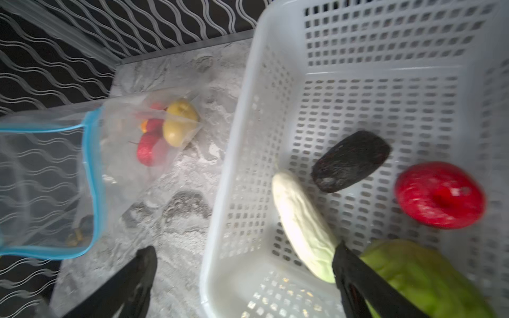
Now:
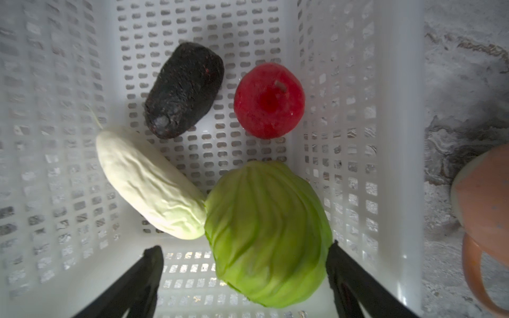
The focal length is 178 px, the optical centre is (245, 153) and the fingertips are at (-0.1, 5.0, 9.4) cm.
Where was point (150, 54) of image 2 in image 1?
[319, 126]
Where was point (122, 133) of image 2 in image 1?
[295, 178]
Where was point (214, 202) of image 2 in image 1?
[376, 263]
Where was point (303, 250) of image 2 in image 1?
out of view
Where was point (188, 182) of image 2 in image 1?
[330, 231]
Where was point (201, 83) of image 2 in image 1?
[372, 163]
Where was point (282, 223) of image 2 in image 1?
[464, 309]
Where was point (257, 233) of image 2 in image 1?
[434, 308]
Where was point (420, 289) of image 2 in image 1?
out of view
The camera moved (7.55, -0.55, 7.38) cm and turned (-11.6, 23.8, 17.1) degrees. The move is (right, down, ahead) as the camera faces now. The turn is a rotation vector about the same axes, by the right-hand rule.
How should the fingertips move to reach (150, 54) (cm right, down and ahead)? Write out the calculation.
In image 1: (319, 126)
Lens distortion: small
Without the rotation = (319, 126) rotated by (11.6, -23.8, -17.1) degrees = (228, 81)
Shift in x = 228 - 150 = 78 px
Pixels from centre = 228 - 245 = -17 px
Depth = (focal length × move right - pixels from centre × move ahead) / shift = (178 × 7.55 - (-17) × 7.38) / 78 = (1343.9 - (-125.46)) / 78 = 1469.36 / 78 = 18.8 cm
Right of the camera ≈ -10.0 cm
Down from the camera ≈ -9.9 cm
Offset = (right, down, depth) - fingertips = (-10.0, -9.9, 18.8) - (-0.1, 5.0, 9.4) = (-9.9, -14.9, 9.4) cm
If I closed now, would that point be between the fingertips? no
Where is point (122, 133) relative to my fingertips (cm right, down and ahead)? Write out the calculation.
In image 1: (295, 178)
Lens distortion: small
Without the rotation = (295, 178) rotated by (11.6, -23.8, -17.1) degrees = (220, 137)
Shift in x = 220 - 122 = 98 px
Pixels from centre = 220 - 245 = -25 px
Depth = (focal length × move right - pixels from centre × move ahead) / shift = (178 × 7.55 - (-25) × 7.38) / 98 = (1343.9 - (-184.5)) / 98 = 1528.4 / 98 = 15.6 cm
Right of the camera = (x - centre x) × depth / focal length = (122 - 245) × 15.6 / 178 = -10.8 cm
Down from the camera = (y - centre y) × depth / focal length = (133 - 153) × 15.6 / 178 = -1.8 cm
Offset = (right, down, depth) - fingertips = (-10.8, -1.8, 15.6) - (-0.1, 5.0, 9.4) = (-10.7, -6.8, 6.2) cm
If I closed now, would that point be between the fingertips? no
